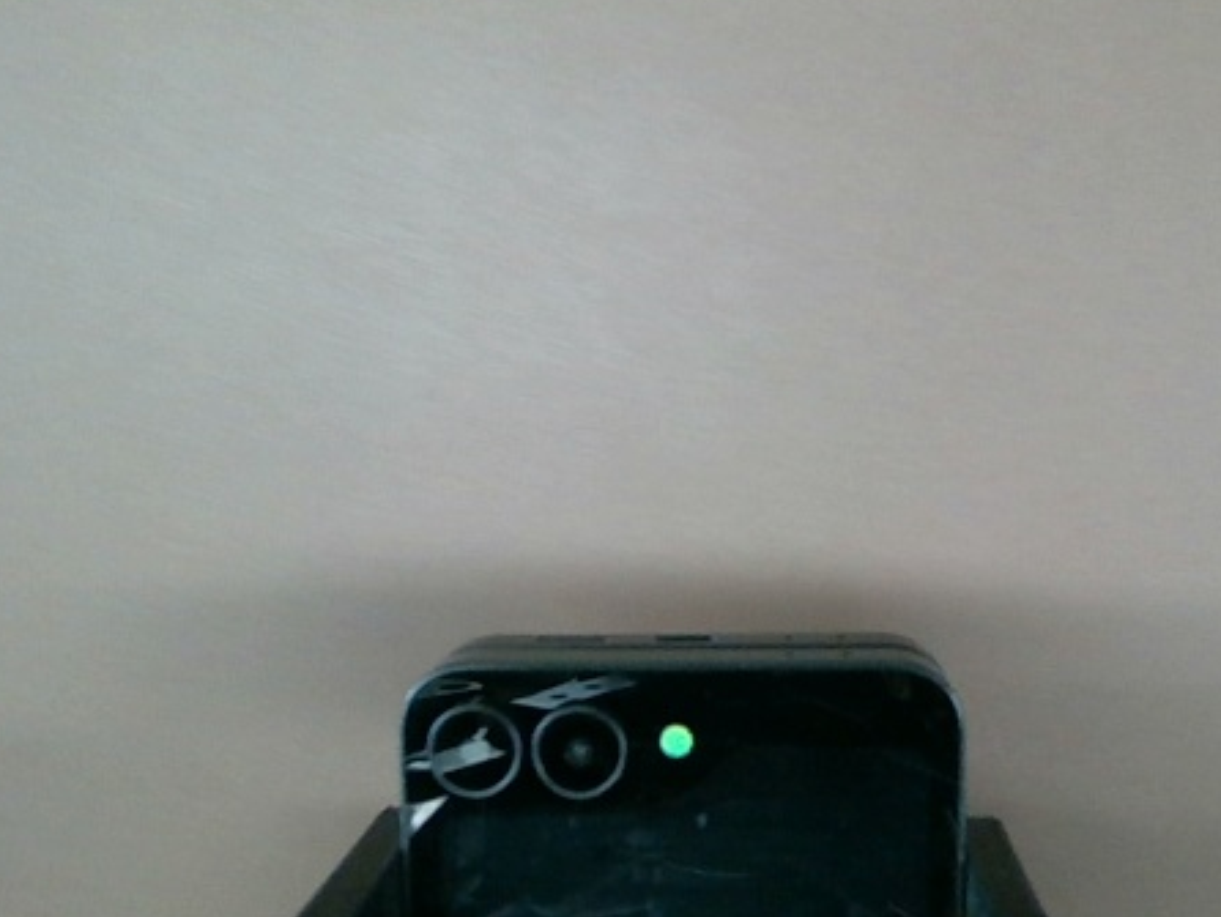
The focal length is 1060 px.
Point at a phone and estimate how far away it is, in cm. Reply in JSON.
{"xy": [685, 844], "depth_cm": 13.0}
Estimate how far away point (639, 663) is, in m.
0.13
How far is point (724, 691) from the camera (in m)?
0.13
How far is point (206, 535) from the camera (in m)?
0.22
